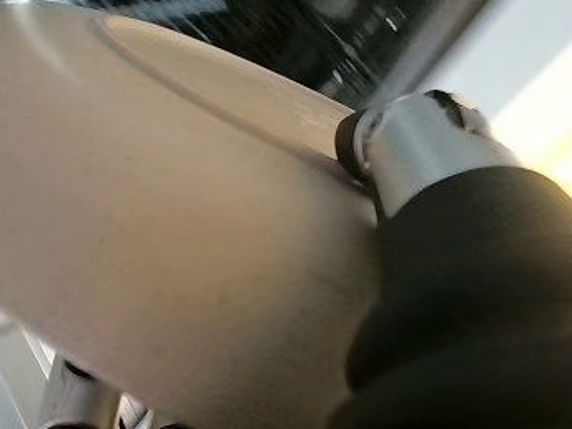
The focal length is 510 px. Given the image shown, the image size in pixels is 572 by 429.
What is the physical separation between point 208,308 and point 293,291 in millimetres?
14

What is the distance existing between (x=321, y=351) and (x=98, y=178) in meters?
0.048

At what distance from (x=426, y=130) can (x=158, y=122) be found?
46 millimetres

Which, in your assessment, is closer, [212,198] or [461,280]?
[461,280]

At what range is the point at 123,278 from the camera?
0.279 feet

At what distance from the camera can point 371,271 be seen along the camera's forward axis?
0.287ft

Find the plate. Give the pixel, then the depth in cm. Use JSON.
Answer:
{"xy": [120, 207], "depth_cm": 8.5}

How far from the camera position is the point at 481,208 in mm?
66

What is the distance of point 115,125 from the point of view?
0.089 metres

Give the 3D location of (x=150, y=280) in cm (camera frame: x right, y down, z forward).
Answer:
(-2.3, 1.1, 8.5)

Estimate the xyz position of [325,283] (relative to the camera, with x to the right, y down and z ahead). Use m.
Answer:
(0.006, 0.011, 0.085)

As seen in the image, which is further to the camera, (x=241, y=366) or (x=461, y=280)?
(x=241, y=366)

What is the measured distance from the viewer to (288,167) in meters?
0.096

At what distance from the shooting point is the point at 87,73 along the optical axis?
9.5 cm

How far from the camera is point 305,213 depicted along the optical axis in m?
0.090

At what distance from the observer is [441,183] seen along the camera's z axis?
7.3cm

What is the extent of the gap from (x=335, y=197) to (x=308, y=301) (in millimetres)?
21
